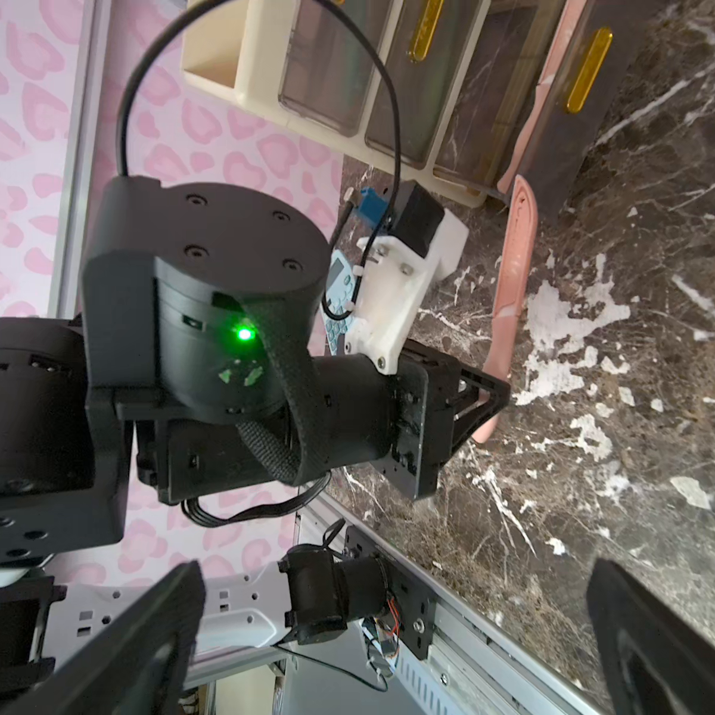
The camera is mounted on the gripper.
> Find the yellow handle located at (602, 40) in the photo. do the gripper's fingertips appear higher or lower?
lower
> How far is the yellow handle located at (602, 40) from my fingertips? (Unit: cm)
~34.4 centimetres
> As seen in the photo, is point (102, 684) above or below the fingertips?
below
